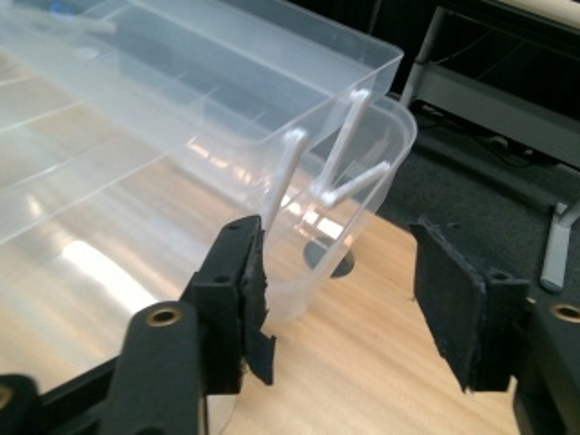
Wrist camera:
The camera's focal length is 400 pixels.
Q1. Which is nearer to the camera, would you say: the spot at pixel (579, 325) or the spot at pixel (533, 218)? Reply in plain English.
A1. Out of the spot at pixel (579, 325) and the spot at pixel (533, 218), closest to the camera is the spot at pixel (579, 325).

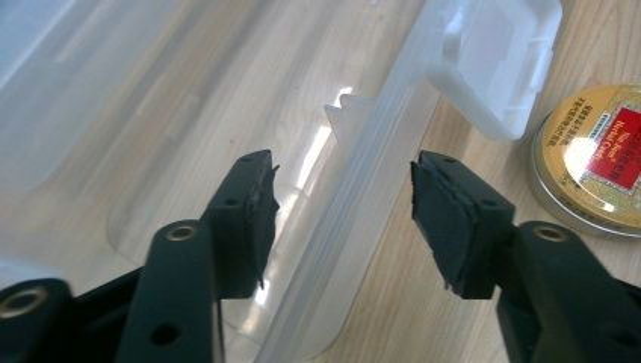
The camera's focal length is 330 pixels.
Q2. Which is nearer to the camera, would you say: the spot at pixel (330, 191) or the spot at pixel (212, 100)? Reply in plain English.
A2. Out of the spot at pixel (330, 191) and the spot at pixel (212, 100), closest to the camera is the spot at pixel (330, 191).

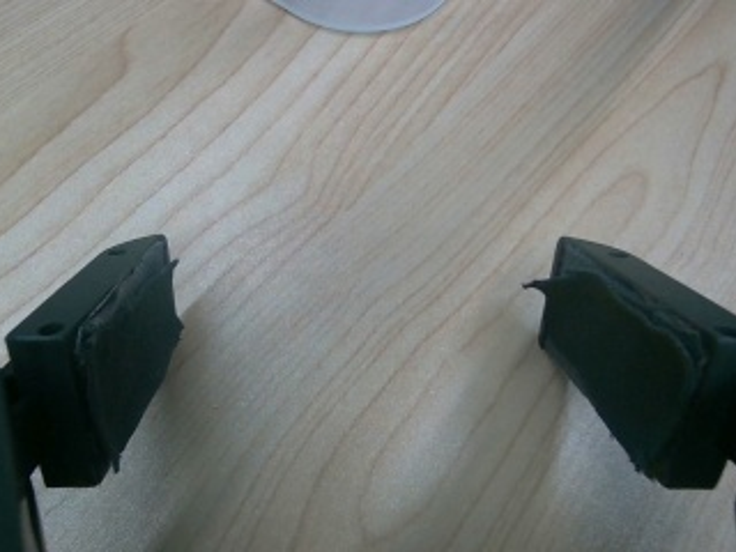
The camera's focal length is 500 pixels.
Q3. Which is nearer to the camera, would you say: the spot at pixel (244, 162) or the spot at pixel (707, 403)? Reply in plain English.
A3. Out of the spot at pixel (244, 162) and the spot at pixel (707, 403), closest to the camera is the spot at pixel (707, 403).

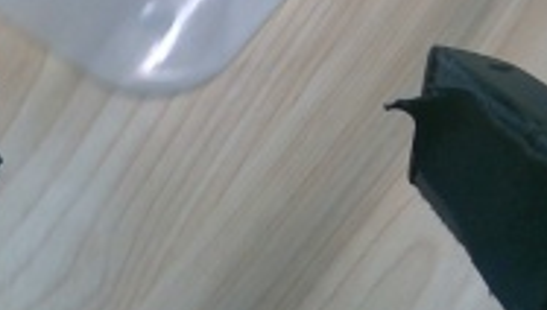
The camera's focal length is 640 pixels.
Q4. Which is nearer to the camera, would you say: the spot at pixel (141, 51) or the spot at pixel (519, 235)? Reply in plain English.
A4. Out of the spot at pixel (141, 51) and the spot at pixel (519, 235), closest to the camera is the spot at pixel (519, 235).

